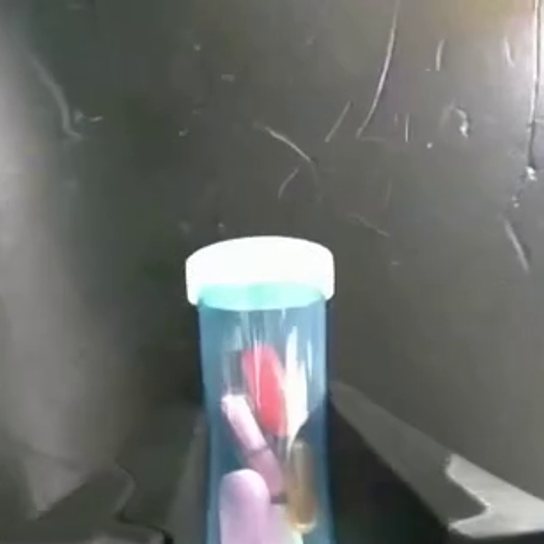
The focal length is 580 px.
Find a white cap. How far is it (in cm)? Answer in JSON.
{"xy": [250, 259], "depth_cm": 9.1}
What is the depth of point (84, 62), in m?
0.12
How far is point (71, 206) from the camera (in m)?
0.11
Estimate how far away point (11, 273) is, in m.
0.11
